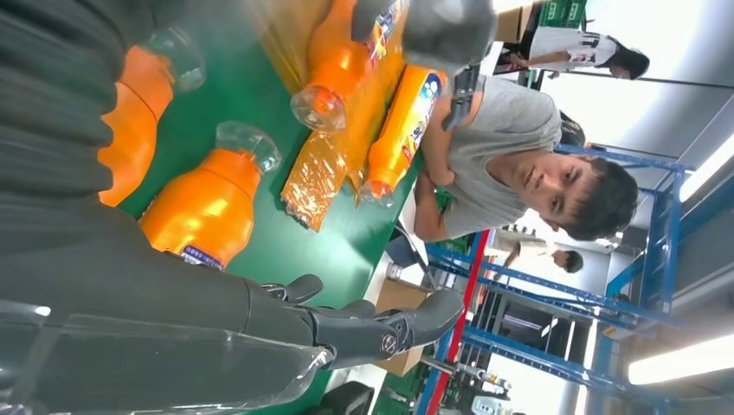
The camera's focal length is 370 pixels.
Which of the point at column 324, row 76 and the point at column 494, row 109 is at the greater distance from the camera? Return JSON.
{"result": "point at column 494, row 109"}
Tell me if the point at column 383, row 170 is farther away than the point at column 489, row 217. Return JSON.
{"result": false}
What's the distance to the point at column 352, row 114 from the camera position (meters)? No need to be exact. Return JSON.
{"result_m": 0.57}
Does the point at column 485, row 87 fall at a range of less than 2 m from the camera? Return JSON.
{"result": true}
